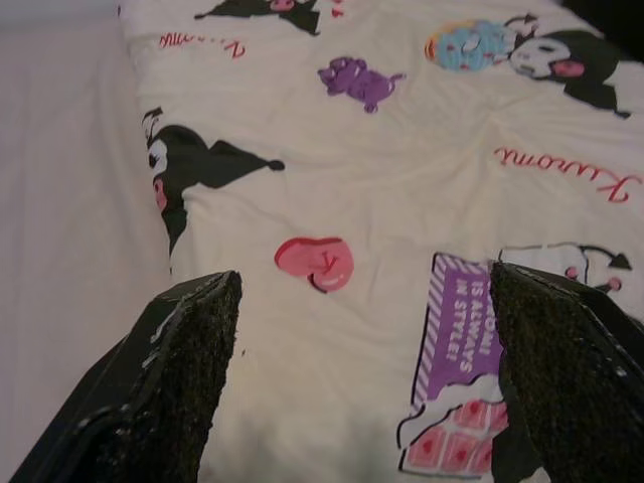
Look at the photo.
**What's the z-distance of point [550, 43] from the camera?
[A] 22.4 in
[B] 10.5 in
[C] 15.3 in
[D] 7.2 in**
A

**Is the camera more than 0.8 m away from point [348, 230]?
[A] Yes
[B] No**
B

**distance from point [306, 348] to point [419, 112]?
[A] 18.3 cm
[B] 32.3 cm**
B

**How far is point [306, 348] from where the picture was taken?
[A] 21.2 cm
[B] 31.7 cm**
B

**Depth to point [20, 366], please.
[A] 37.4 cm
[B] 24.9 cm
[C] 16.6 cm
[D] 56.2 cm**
A

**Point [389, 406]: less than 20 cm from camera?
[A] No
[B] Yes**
A

